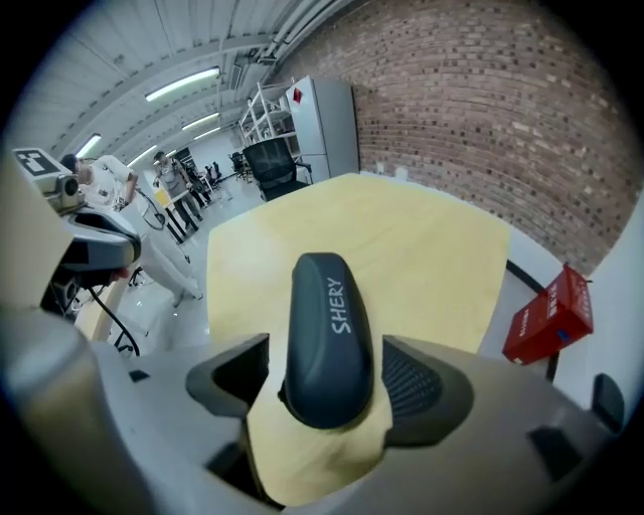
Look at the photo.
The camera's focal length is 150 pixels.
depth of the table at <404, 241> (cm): 23.5
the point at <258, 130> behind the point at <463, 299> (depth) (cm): 226.5
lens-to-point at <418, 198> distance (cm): 34.1
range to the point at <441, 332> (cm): 12.8
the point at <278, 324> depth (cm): 16.9
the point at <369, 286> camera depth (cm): 18.7
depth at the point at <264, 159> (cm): 136.6
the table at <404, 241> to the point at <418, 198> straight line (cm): 19.9
